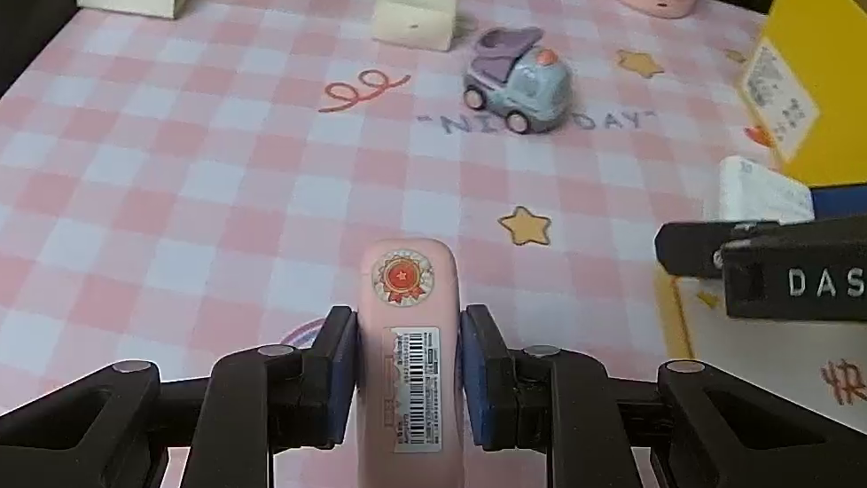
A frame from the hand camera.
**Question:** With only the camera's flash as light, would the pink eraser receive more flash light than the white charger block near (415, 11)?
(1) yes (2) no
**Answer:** (1) yes

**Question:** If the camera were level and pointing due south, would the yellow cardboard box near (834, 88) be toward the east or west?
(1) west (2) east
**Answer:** (1) west

